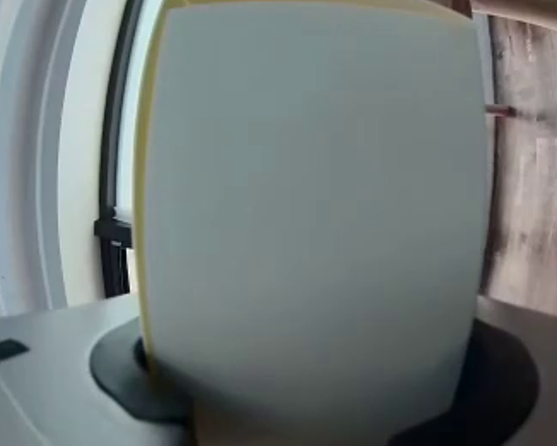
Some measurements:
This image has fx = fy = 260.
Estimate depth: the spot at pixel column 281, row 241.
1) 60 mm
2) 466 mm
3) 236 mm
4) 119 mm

1) 60 mm

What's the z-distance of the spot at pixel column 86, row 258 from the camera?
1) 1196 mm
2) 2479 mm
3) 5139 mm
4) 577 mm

1) 1196 mm

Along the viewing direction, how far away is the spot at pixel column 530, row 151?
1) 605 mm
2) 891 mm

1) 605 mm

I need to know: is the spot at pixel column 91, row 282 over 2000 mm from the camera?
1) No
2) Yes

1) No

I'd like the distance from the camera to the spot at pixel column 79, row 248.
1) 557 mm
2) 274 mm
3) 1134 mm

3) 1134 mm

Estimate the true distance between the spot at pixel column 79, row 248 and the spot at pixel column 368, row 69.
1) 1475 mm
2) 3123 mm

1) 1475 mm

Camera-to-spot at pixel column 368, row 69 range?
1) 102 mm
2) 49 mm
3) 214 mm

2) 49 mm

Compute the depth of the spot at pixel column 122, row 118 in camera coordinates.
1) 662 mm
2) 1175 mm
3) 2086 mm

2) 1175 mm

